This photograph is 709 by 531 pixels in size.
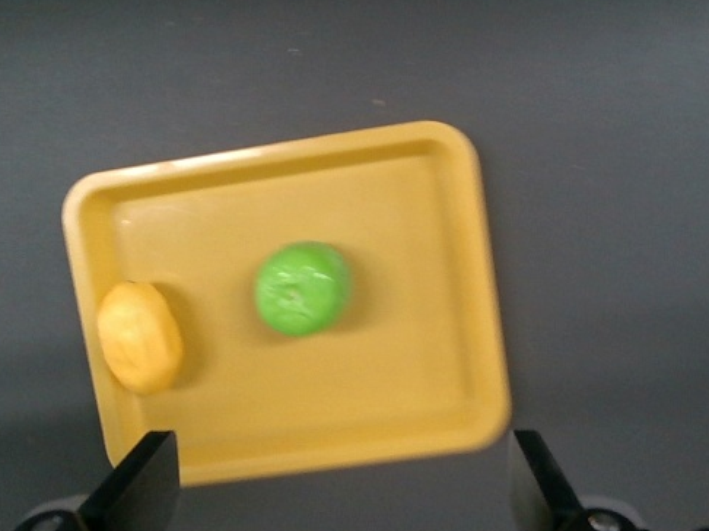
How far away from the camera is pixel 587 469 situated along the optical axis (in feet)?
1.578

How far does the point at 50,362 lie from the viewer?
1.616ft

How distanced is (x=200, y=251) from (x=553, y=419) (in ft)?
1.083

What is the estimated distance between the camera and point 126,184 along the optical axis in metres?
0.445

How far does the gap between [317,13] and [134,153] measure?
0.621 feet

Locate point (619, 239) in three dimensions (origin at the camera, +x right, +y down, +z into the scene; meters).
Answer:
(0.219, -0.021, 0.460)

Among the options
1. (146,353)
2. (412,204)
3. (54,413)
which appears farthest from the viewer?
(54,413)

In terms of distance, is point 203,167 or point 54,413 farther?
point 54,413

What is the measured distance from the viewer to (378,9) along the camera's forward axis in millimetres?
449

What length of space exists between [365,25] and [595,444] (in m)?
0.400

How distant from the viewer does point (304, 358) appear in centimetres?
48.0

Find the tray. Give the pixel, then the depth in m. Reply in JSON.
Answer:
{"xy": [461, 279], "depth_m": 0.458}

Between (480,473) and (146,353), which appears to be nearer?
(146,353)

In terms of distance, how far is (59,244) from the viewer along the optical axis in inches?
18.95

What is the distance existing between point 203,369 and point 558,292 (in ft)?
1.003

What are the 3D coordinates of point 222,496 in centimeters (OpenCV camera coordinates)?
(-11.5, 20.2, 49.8)

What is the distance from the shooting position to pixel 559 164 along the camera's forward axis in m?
0.456

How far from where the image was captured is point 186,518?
0.501 metres
